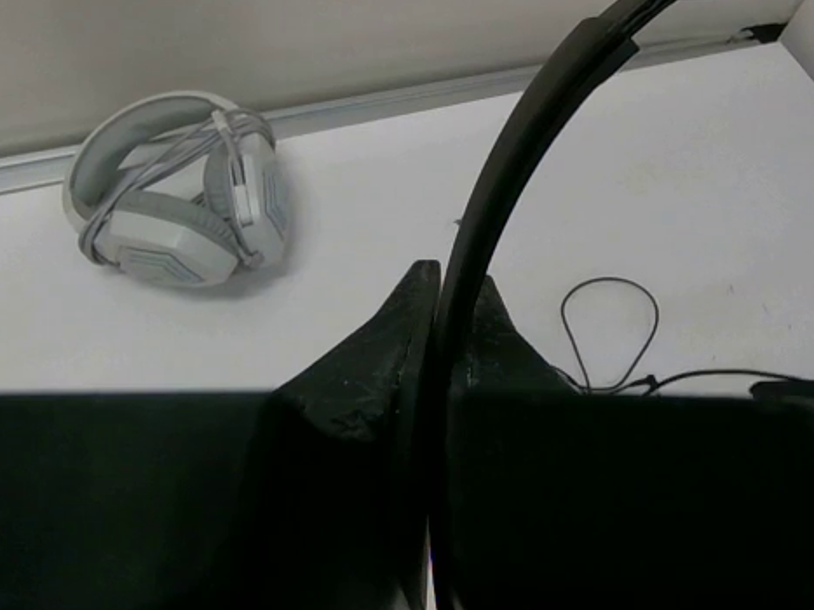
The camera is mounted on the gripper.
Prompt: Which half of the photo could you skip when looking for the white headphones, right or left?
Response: right

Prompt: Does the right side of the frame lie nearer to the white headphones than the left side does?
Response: no

